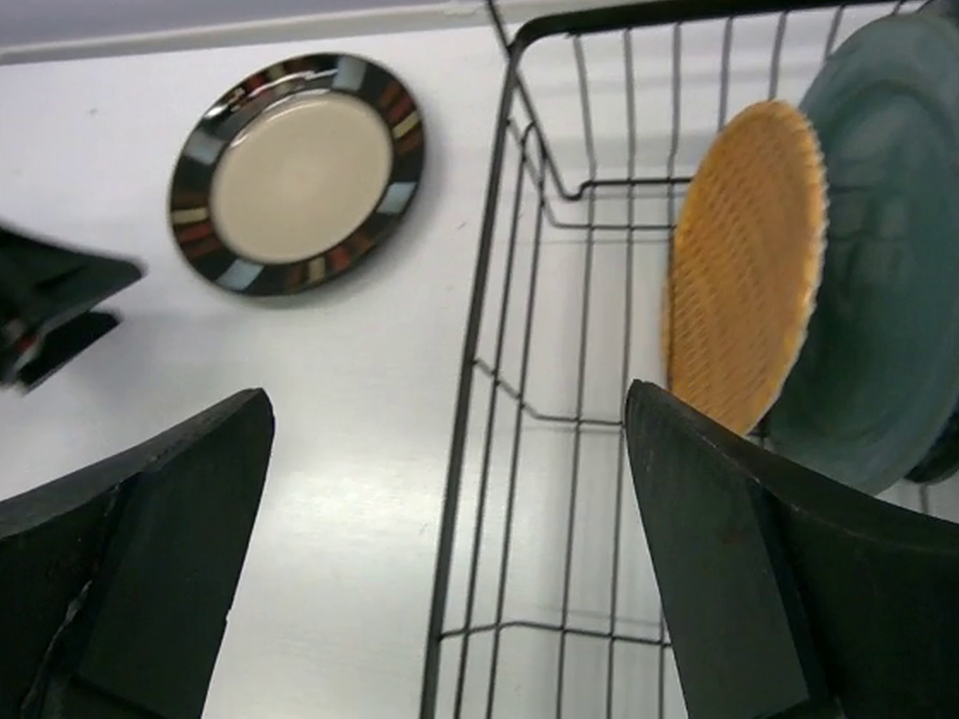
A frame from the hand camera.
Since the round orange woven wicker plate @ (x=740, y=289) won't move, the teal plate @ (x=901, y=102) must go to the left in the image to meet it.
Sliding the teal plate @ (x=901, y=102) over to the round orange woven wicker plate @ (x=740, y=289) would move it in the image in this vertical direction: down.
